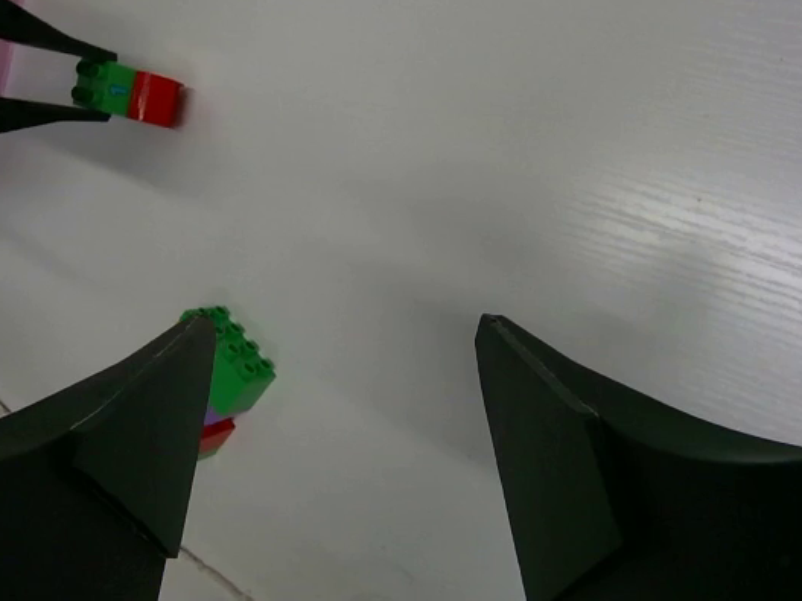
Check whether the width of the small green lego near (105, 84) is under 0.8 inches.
nope
